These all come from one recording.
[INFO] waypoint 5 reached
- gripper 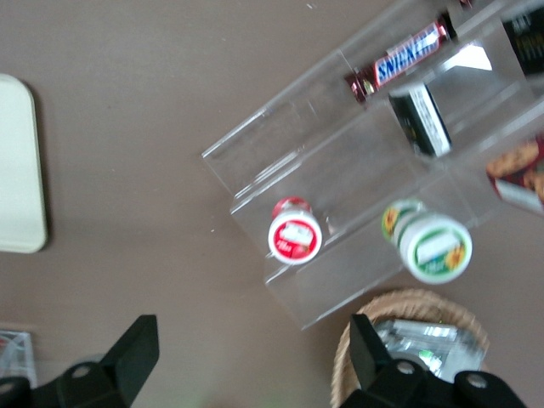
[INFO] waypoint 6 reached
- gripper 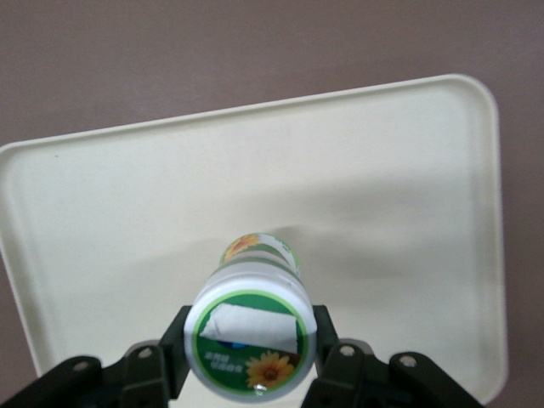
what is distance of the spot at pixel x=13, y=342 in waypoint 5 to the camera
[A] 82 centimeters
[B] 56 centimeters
[B] 56 centimeters
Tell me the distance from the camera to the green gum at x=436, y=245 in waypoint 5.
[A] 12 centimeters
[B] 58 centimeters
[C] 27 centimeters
[C] 27 centimeters
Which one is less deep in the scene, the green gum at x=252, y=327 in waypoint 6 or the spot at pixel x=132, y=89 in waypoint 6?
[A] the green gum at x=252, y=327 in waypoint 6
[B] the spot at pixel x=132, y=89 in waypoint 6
[A] the green gum at x=252, y=327 in waypoint 6
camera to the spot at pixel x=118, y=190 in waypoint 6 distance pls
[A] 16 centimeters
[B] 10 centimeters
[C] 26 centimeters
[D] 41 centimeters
[C] 26 centimeters
